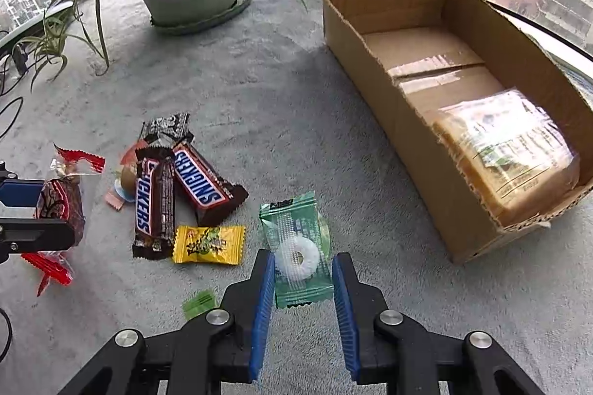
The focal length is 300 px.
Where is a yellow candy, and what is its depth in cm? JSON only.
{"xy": [208, 244], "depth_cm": 18.6}
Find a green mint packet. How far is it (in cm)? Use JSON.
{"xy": [298, 254], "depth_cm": 12.2}
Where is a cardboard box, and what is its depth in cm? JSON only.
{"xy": [401, 130], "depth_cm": 18.8}
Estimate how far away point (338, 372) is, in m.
0.148
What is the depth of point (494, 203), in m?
0.153
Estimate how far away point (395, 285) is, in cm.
17.0
